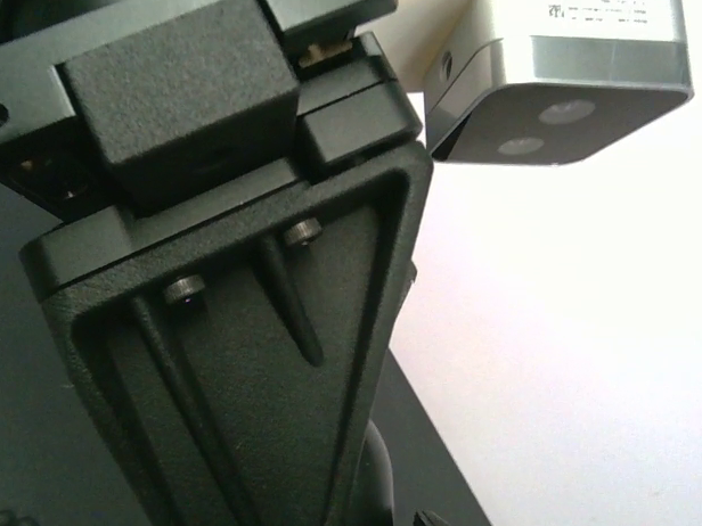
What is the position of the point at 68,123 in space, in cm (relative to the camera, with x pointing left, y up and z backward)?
(3.6, 1.8, -5.9)

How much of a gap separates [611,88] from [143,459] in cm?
10.4

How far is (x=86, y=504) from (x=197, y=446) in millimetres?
329

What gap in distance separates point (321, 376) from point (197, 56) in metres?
0.052

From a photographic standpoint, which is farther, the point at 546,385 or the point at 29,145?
the point at 546,385

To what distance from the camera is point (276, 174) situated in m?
0.075

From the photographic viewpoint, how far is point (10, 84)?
5.7 centimetres

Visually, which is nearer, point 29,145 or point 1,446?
point 29,145

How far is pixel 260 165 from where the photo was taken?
7.5 centimetres

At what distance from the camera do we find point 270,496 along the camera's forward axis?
79 mm

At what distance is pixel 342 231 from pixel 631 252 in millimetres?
596

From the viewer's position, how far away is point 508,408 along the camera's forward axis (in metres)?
0.661

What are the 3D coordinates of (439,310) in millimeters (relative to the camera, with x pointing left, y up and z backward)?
(-122, -67, -715)

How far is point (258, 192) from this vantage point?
7.4 cm

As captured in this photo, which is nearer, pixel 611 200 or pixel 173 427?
pixel 173 427

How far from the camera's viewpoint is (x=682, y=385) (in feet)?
1.857

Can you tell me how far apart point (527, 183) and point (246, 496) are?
0.638m

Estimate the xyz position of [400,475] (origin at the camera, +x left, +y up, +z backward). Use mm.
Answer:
(-56, -249, -586)

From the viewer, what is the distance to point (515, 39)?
0.298ft

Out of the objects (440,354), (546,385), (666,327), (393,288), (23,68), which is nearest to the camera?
(23,68)

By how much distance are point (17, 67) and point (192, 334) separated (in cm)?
4.5

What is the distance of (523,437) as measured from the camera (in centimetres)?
65.2

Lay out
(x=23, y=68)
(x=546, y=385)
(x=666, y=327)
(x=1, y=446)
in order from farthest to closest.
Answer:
1. (x=546, y=385)
2. (x=666, y=327)
3. (x=1, y=446)
4. (x=23, y=68)
